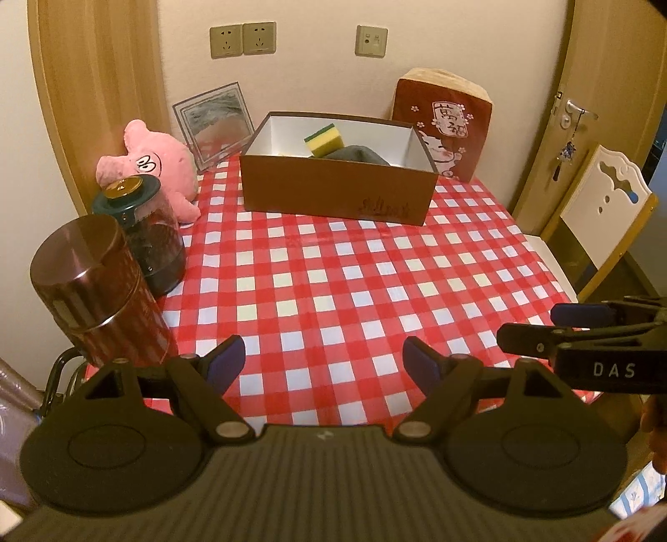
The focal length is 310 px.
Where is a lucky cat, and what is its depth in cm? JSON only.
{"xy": [444, 125], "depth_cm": 62.7}
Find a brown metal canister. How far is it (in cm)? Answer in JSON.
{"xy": [96, 292], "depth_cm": 20.8}
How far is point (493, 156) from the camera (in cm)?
98.5
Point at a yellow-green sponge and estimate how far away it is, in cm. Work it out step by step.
Position in the image: (324, 140)
Edges: (308, 149), (340, 134)
Apparent size = √((340 - 308)² + (149 - 134)²) = 35 px
Real size ≈ 7.1 cm
Distance from the camera = focal length × real size / apparent size = 310 × 7.1 / 35 = 62.9 cm
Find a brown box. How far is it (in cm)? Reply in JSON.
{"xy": [338, 190], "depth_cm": 52.6}
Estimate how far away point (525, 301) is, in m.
0.44
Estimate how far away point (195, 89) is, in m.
0.69
